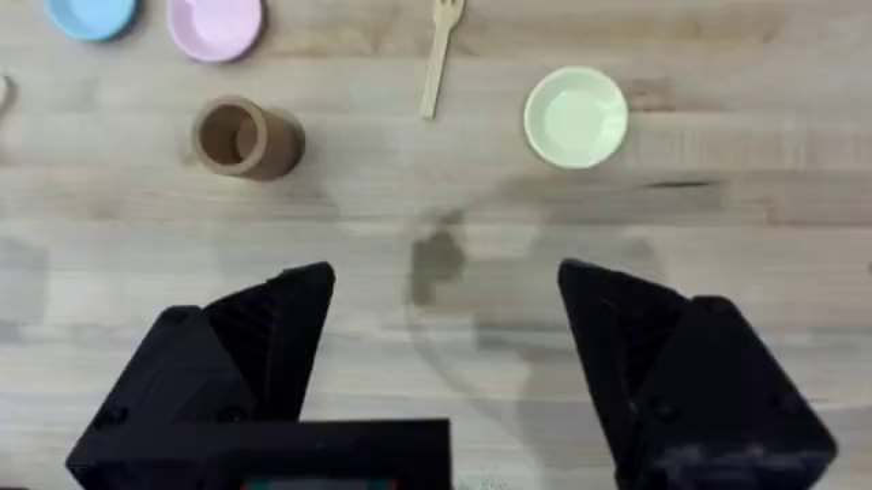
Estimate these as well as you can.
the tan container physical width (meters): 0.052
